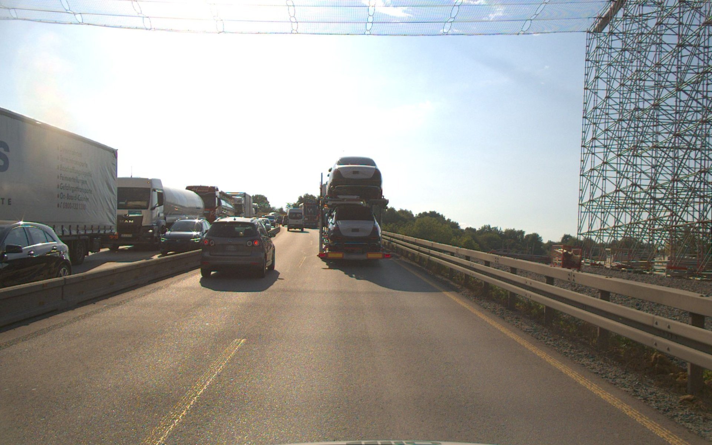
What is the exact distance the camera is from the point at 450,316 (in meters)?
10.0

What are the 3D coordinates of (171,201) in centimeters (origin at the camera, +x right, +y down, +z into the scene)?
(-1002, -88, 3152)

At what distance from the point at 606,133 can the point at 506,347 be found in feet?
111

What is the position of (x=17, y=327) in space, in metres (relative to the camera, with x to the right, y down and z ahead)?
(-4.95, 1.49, 8.60)

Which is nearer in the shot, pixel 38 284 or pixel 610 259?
pixel 38 284

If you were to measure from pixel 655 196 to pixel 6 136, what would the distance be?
30.2m

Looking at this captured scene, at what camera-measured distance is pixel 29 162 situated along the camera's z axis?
1600cm

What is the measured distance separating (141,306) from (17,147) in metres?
7.54

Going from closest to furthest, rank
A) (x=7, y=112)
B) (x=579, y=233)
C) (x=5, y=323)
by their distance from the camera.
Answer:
1. (x=5, y=323)
2. (x=7, y=112)
3. (x=579, y=233)

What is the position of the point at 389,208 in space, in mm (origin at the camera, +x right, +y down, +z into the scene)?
(1013, -357, 22036)

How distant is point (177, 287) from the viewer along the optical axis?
1368cm

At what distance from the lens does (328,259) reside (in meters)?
20.3

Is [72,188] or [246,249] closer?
[246,249]

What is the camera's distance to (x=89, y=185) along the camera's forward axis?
19937 millimetres

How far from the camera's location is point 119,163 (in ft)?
74.8

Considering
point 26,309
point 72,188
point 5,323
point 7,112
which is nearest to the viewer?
point 5,323

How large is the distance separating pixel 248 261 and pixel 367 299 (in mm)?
4250

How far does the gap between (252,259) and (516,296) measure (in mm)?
6900

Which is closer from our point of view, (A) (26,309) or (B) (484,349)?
(B) (484,349)

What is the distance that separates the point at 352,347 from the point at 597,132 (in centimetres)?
3693

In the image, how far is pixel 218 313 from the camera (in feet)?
33.1

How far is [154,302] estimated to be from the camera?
37.4ft

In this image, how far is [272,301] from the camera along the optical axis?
1156 centimetres
